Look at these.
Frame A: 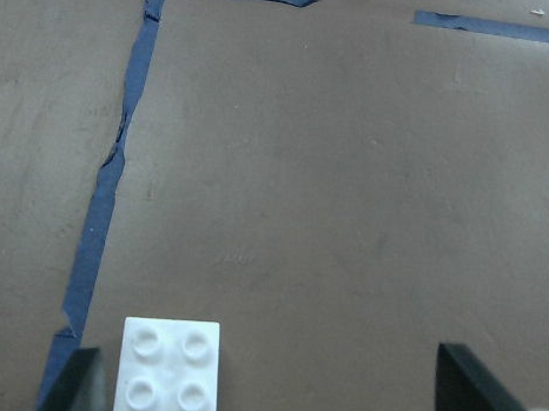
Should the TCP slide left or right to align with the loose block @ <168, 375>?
That's left.
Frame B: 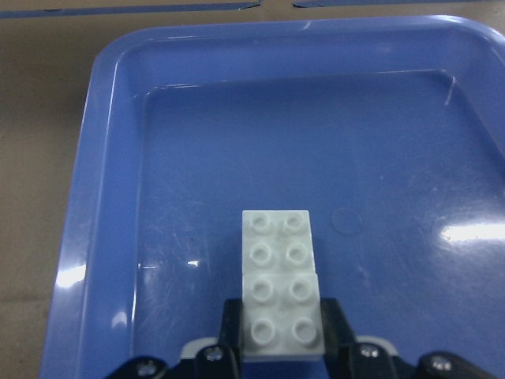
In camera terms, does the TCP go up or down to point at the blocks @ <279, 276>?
Up, in the image.
